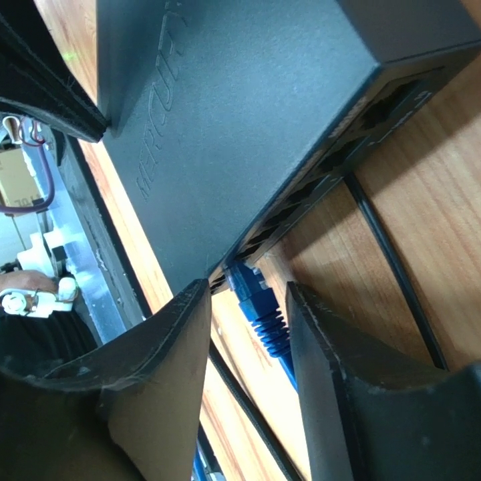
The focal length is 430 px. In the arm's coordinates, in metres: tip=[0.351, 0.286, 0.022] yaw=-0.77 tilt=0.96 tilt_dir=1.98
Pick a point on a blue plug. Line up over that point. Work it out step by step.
Blue plug: at (260, 316)
Going straight down, the gripper lands at: (254, 288)
Gap right in the picture ≈ 0.011 m
Gap up in the picture ≈ 0.000 m
Picture right, in the arm's axes = (cos(yaw), sin(yaw)) = (cos(-0.77), sin(-0.77)) = (0.718, -0.696)
Picture up, in the arm's axes = (-sin(yaw), cos(yaw)) = (0.696, 0.718)
Move = gap right × picture right + gap up × picture up = 0.011 × (0.718, -0.696) + 0.000 × (0.696, 0.718) = (0.008, -0.008) m
Goal = tip + move = (0.351, 0.286) + (0.008, -0.008) = (0.359, 0.278) m
Length of the move = √(0.008² + (-0.008)²) = 0.011 m
Already lined up (within 0.02 m)? 0.011 < 0.02, so yes
